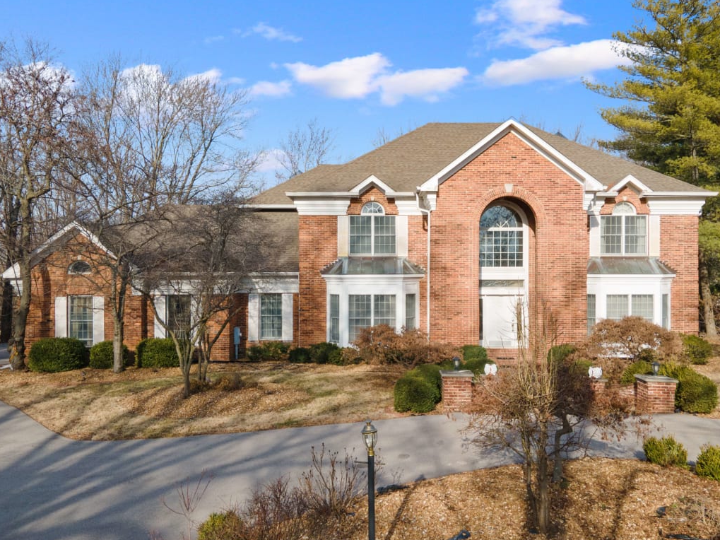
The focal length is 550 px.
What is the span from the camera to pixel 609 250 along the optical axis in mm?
22261

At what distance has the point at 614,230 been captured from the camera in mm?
22260

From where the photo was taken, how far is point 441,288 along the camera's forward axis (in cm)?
2044

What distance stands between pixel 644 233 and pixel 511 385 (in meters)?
18.0

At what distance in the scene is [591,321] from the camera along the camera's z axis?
21535 millimetres

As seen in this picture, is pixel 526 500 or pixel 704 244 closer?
pixel 526 500

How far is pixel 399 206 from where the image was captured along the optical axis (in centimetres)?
2141

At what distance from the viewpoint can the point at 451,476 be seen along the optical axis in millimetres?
9016

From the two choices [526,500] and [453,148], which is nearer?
[526,500]

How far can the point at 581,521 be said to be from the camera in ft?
23.6

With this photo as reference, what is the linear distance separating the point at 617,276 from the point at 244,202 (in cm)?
1438

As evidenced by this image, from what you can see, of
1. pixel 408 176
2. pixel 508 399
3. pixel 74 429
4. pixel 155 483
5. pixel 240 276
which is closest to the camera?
pixel 508 399

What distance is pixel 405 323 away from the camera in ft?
67.5

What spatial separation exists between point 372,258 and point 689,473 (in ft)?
46.1

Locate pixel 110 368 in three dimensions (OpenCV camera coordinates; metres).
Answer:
(-8.69, 3.43, 19.10)

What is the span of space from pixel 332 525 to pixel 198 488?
279 centimetres

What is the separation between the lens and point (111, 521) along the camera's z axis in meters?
7.71

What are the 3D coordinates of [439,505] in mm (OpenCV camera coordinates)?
(1121, 3306, 7741)

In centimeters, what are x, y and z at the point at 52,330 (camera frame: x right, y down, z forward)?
(-1189, 233, 2118)

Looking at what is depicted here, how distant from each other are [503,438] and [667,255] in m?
18.4

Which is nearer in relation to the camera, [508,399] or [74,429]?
[508,399]

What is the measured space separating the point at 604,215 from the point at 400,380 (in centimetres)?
1351

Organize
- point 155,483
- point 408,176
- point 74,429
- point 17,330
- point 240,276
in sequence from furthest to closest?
point 408,176 > point 17,330 > point 240,276 > point 74,429 > point 155,483
